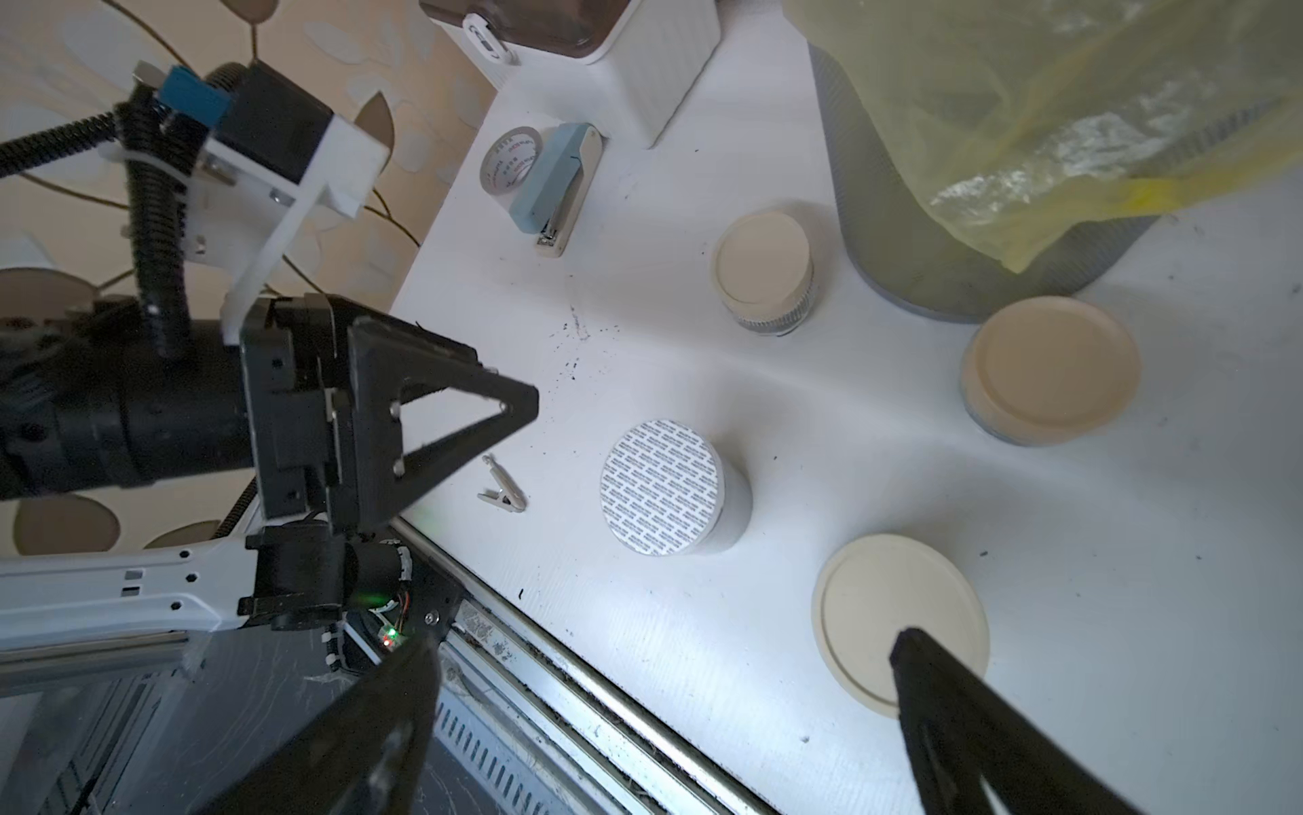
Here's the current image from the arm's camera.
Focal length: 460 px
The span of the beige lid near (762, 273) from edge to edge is 7.6cm.
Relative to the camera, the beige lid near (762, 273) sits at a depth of 36.0cm.
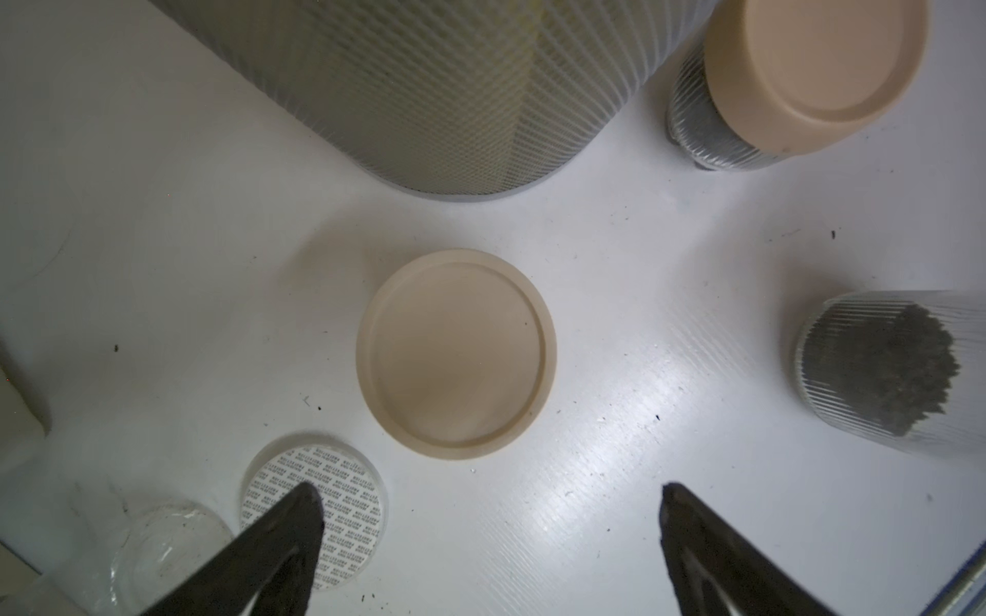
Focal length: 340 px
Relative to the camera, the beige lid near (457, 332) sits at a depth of 13.5cm.
